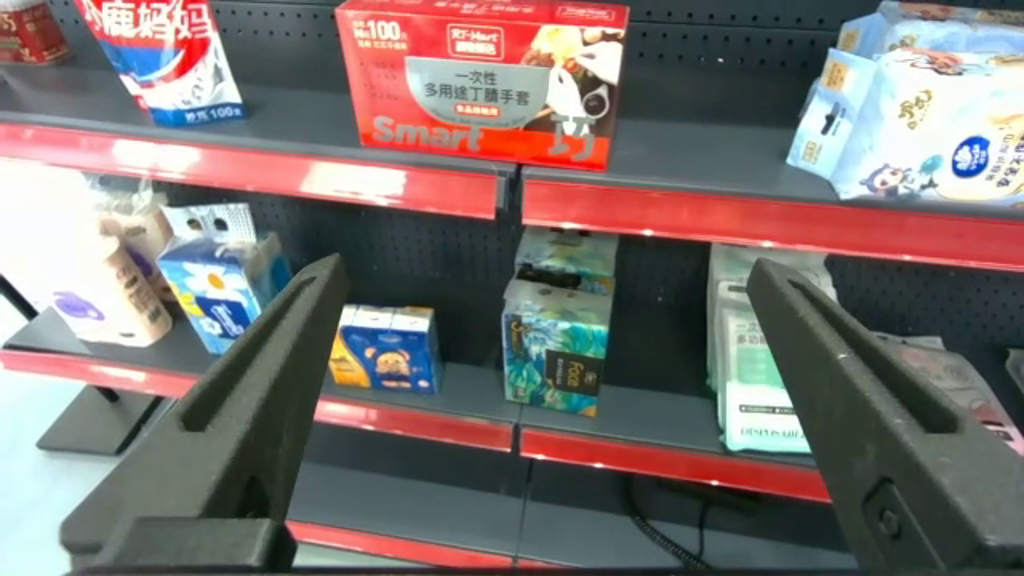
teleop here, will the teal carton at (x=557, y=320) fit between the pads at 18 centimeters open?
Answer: Yes
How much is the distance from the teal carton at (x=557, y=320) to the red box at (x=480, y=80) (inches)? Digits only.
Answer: 11.5
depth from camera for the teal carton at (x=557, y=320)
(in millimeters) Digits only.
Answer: 629
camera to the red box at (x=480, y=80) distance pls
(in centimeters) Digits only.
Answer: 44.2
